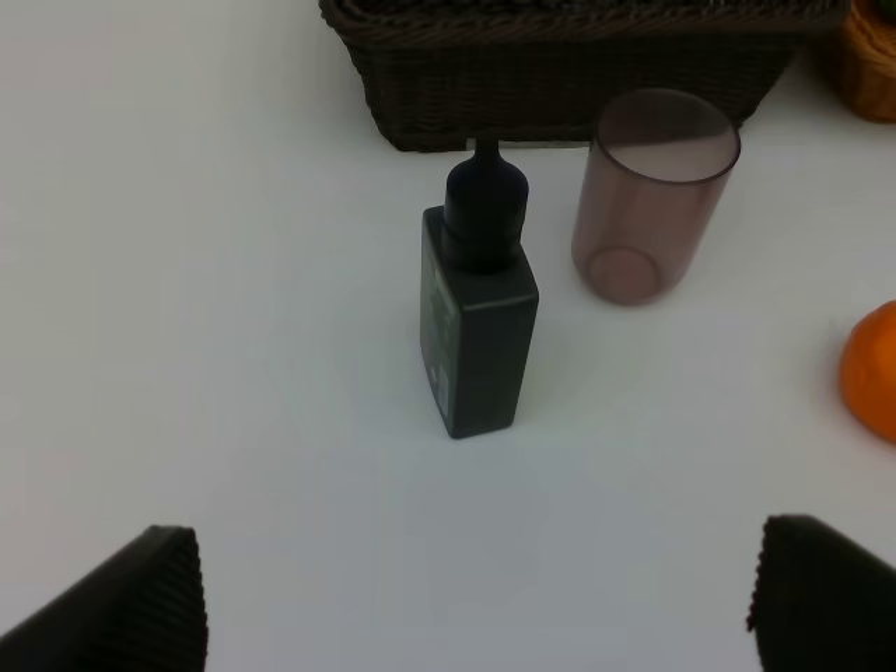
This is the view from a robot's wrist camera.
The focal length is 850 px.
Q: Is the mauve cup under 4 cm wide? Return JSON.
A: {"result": false}
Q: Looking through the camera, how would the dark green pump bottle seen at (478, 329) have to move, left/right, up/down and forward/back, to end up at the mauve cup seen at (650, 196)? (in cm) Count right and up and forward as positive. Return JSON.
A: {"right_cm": 8.0, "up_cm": 6.2, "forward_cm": 4.8}
